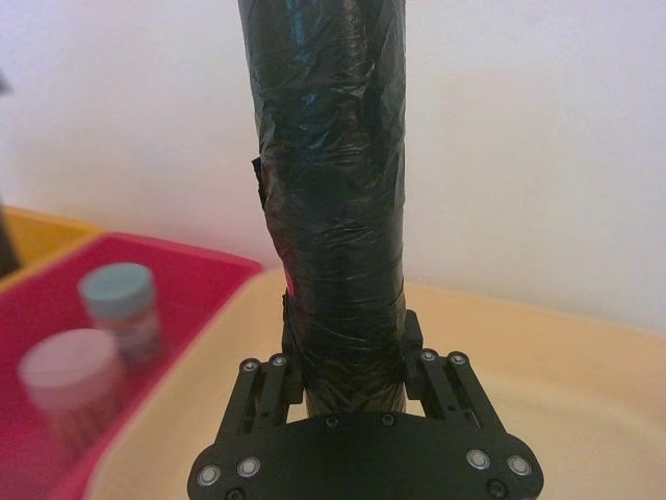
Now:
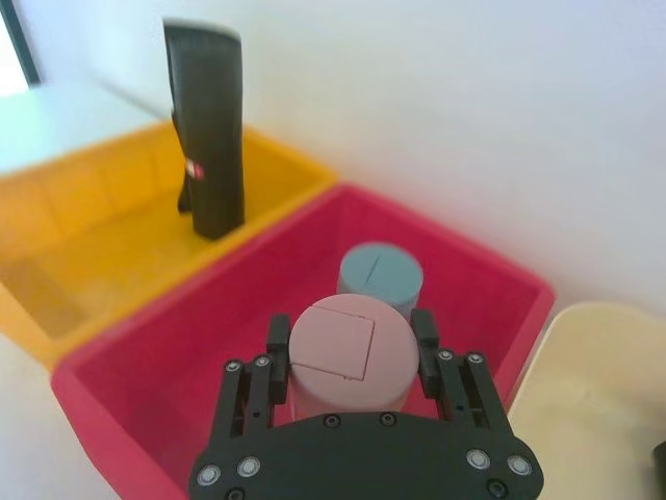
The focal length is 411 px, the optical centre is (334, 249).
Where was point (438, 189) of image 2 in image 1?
[186, 221]
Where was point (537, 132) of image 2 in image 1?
[225, 164]
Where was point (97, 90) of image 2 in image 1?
out of view
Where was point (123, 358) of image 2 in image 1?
out of view
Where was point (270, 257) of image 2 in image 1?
[35, 298]
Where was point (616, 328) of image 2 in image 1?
hidden
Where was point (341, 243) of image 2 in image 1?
hidden
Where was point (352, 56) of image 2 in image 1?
[92, 136]
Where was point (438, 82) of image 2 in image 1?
[155, 143]
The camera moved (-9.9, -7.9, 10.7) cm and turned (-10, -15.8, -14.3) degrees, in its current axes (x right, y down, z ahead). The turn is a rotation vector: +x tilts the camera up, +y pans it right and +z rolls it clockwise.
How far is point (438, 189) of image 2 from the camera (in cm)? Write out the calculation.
Same point in image 1: (186, 221)
Lens distortion: small
With the camera's turn undone = (186, 221) rotated by (10, 15.8, 14.3) degrees = (322, 130)
Shift in x = 322 - 438 = -116 px
Pixels from centre = 322 - 334 = -12 px
Depth = (focal length * move right - pixels from centre * move ahead) / shift = (411 * (-9.9) - (-12) * 10.7) / (-116) = (-4068.9 - (-128.4)) / (-116) = -3940.5 / (-116) = 34.0 cm
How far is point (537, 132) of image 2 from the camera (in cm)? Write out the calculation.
Same point in image 1: (225, 164)
Lens distortion: small
With the camera's turn undone = (225, 164) rotated by (10, 15.8, 14.3) degrees = (371, 78)
Shift in x = 371 - 537 = -166 px
Pixels from centre = 371 - 334 = 37 px
Depth = (focal length * move right - pixels from centre * move ahead) / shift = (411 * (-9.9) - 37 * 10.7) / (-166) = (-4068.9 - 395.9) / (-166) = -4464.8 / (-166) = 26.9 cm
